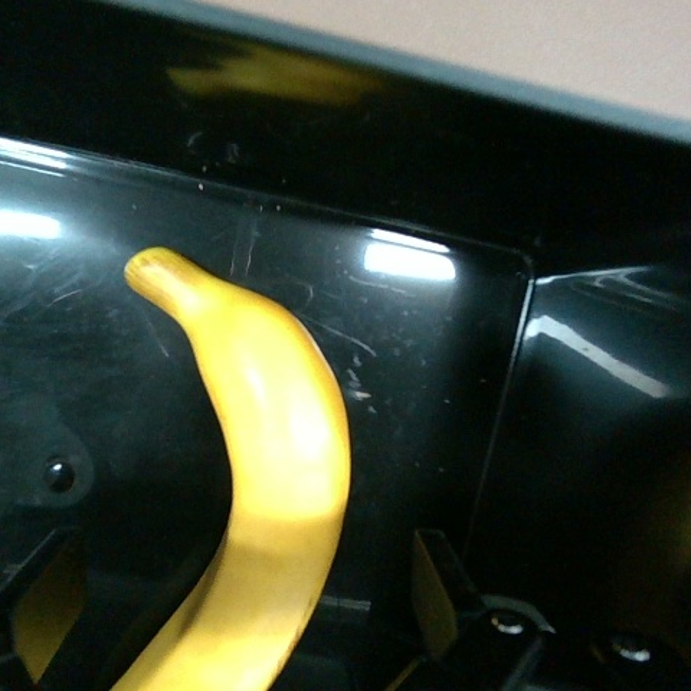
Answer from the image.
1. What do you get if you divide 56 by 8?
Dividing 56 by 8 gives 7.
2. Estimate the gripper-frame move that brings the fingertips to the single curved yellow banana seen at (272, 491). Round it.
1 centimetre to the right, 2 centimetres up, 0 centimetres back
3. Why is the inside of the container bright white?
The inside of the container is actually black, not white.
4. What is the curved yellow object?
Banana
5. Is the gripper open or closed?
The gripper is open, with its two jaws spread apart.
